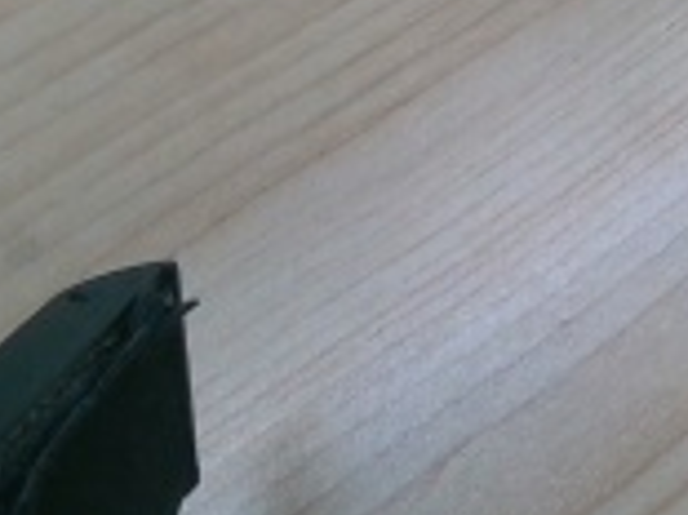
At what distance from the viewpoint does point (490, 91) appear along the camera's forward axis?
0.504ft

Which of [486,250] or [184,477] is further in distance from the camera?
[486,250]

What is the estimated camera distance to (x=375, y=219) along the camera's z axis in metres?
0.148

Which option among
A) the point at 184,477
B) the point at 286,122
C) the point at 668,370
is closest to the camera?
the point at 184,477

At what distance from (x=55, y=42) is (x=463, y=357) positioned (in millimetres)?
85

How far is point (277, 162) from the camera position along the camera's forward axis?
6.03 inches

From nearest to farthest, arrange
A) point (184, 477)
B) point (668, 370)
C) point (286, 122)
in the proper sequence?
point (184, 477), point (668, 370), point (286, 122)

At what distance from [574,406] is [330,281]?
4.0cm

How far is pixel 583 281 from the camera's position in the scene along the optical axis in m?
0.141

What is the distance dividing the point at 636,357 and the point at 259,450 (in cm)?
5.5

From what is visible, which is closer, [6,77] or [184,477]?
[184,477]

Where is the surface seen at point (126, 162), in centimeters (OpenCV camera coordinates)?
(-3.3, -1.5, 15.6)

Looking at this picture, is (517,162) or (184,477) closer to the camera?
(184,477)

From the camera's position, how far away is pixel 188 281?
148 millimetres

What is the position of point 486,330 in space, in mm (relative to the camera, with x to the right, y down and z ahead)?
(21, 11, 140)

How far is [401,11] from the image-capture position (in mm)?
161

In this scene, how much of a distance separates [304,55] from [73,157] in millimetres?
40

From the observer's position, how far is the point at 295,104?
15.6 cm

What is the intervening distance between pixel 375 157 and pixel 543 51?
33 mm

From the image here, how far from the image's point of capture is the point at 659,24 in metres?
0.155

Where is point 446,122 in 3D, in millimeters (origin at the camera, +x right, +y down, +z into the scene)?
(17, -22, 153)

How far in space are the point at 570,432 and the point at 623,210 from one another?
35 mm

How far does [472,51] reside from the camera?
15.7 cm
